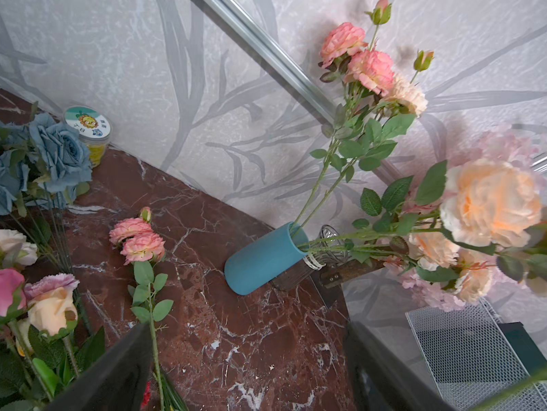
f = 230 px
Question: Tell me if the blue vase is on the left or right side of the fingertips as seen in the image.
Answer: right

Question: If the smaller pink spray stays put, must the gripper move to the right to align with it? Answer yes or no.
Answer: yes

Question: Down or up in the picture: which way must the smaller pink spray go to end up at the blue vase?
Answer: down

